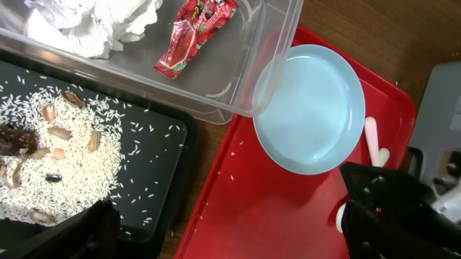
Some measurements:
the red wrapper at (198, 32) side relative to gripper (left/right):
left
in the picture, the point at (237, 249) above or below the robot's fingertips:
below
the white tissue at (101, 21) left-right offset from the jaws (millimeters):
left 141
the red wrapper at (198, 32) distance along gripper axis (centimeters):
24.0
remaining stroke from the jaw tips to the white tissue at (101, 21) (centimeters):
20.7
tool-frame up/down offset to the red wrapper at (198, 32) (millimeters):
up 54
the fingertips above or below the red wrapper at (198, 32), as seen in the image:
below
